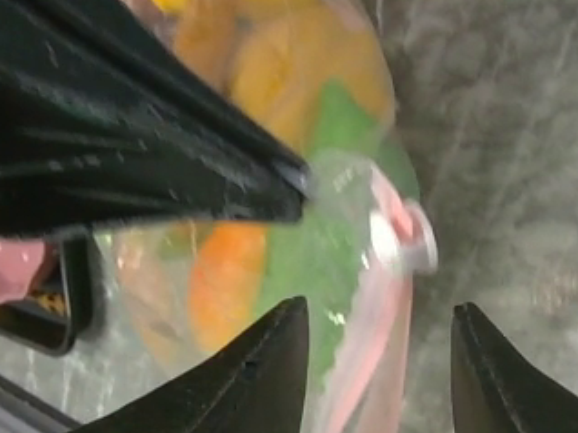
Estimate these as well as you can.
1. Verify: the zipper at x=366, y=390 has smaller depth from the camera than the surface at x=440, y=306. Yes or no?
Yes
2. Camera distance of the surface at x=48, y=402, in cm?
Its depth is about 62.5 centimetres.
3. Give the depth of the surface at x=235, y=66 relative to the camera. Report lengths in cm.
That's 24.8 centimetres.
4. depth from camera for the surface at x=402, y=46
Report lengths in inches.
12.0 inches, roughly.
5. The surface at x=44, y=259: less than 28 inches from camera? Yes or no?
Yes
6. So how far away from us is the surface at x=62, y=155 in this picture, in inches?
The depth is 6.9 inches.
